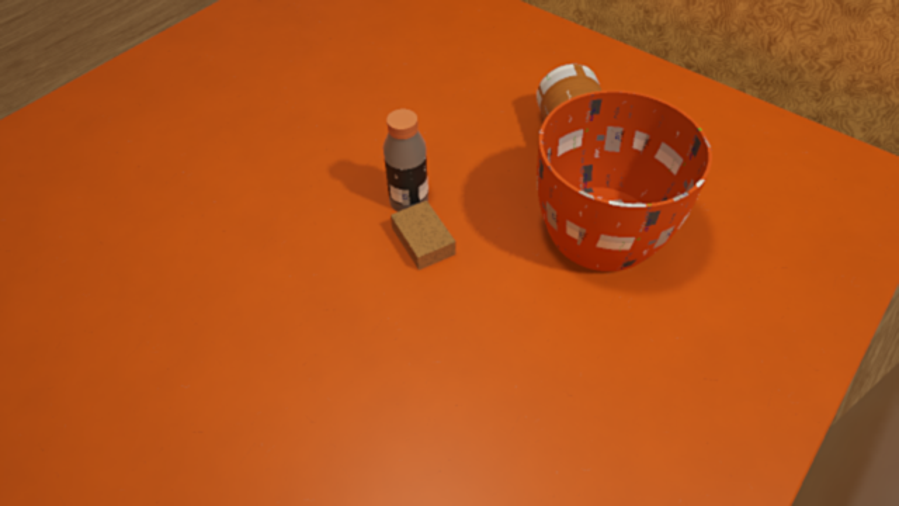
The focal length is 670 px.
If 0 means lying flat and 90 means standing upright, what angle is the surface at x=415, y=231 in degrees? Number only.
0

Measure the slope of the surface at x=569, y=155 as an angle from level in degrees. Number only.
79

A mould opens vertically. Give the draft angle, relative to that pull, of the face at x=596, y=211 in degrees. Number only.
1

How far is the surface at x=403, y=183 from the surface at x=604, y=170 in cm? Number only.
22.3

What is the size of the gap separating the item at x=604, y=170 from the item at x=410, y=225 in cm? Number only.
9.2

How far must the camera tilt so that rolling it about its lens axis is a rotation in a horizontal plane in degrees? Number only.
38

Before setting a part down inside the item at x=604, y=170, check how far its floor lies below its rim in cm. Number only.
11.6

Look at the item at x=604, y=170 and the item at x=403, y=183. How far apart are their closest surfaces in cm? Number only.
11.4

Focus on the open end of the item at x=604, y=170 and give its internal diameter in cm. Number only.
15.2

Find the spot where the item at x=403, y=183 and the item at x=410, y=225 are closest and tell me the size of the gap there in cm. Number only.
0.7

